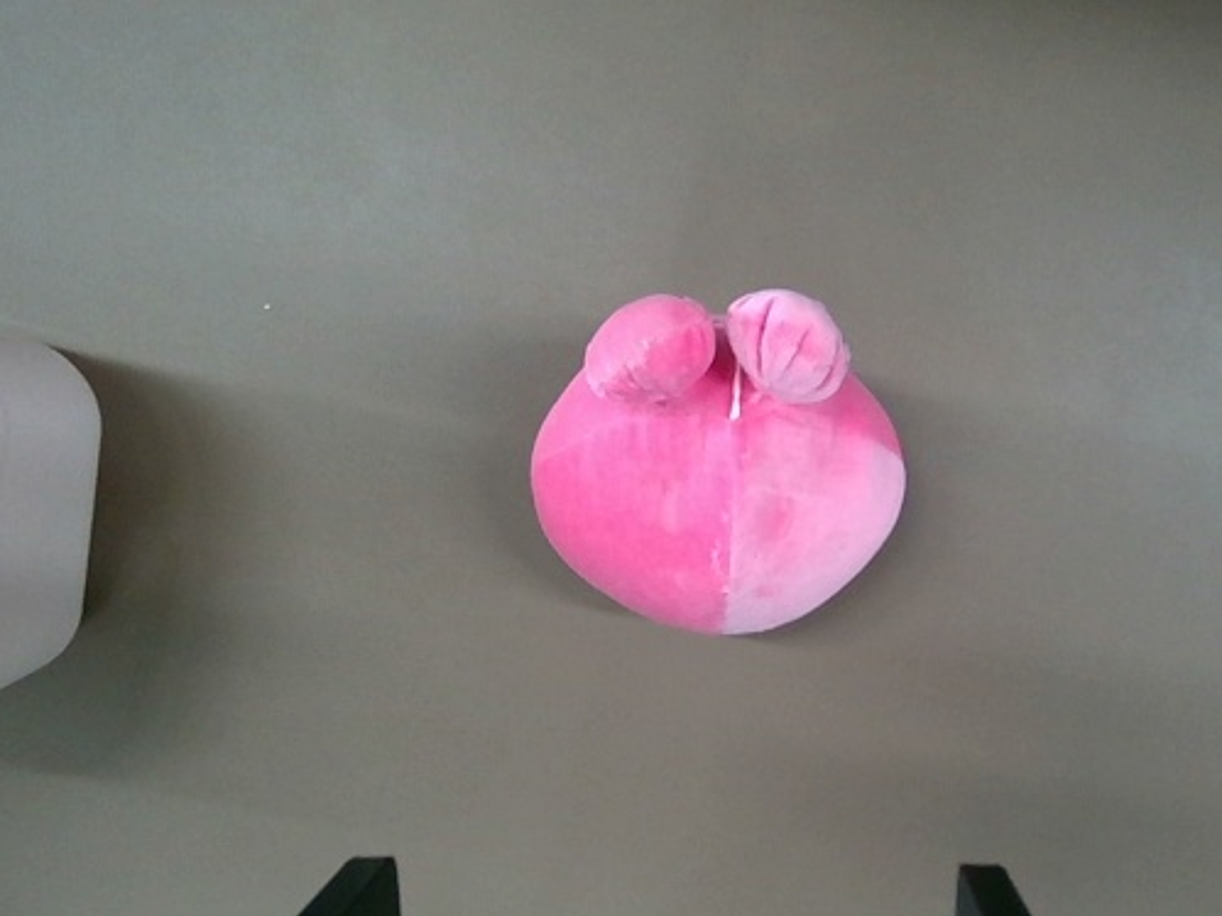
the toy at (721, 476), width -> About 17.0cm
What's the depth to the toy at (721, 476)? -> About 42.3cm
